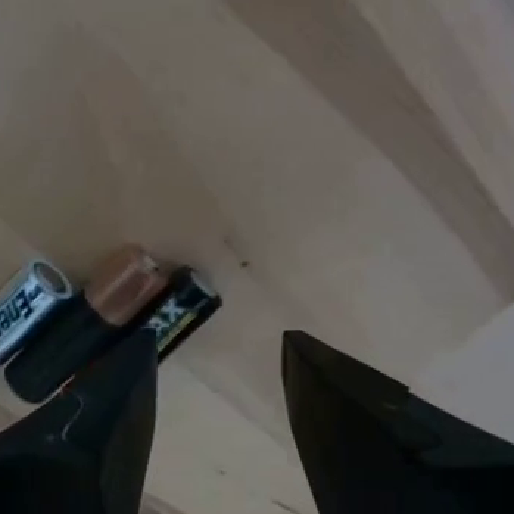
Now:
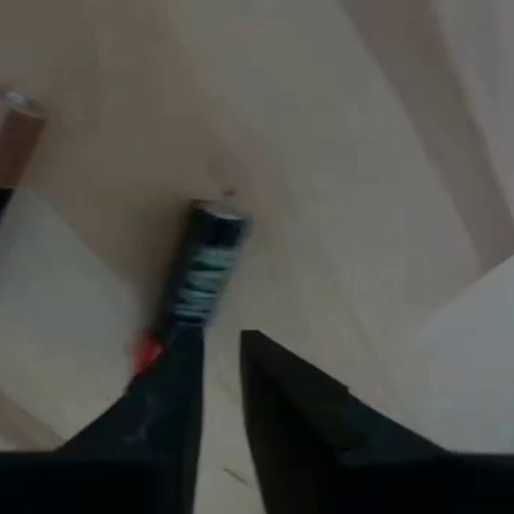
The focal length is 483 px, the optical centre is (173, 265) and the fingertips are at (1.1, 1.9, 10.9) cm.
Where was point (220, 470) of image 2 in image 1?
[269, 502]
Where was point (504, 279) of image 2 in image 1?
out of view
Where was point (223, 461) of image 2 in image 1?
[274, 495]
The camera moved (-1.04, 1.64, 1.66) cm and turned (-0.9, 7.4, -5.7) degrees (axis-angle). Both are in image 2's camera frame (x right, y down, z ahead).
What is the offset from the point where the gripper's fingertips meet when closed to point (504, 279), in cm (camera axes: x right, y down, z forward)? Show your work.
In image 1: out of view, so can't triangulate
Estimated depth ≈ 14.2 cm
Right of the camera ≈ 9.9 cm
Down from the camera ≈ 0.4 cm
Offset = (right, down, depth) - fingertips = (9.9, 0.4, 14.2) - (1.1, 1.9, 10.9) = (8.8, -1.5, 3.3) cm
Is that point where the fingertips would close? no
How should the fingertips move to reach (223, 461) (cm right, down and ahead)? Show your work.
In image 1: (274, 495)
Lens distortion: small
Without the rotation = (274, 495) rotated by (0.9, -7.4, 5.7) degrees = (188, 488)
Disparity in x = 188 - 223 = -35 px
Pixels from centre = 188 - 173 = 15 px
Depth = (focal length · move right - pixels from centre · move ahead) / disparity = (483 · (-1.04) - 15 · 1.66) / (-35) = (-502.32 - 24.9) / (-35) = -527.22 / (-35) = 15.1 cm
Right of the camera = (x - centre x) · depth / focal length = (223 - 173) · 15.1 / 483 = 1.6 cm
Down from the camera = (y - centre y) · depth / focal length = (461 - 265) · 15.1 / 483 = 6.1 cm
Offset = (right, down, depth) - fingertips = (1.6, 6.1, 15.1) - (1.1, 1.9, 10.9) = (0.5, 4.2, 4.2) cm
Is that point where the fingertips would close? no
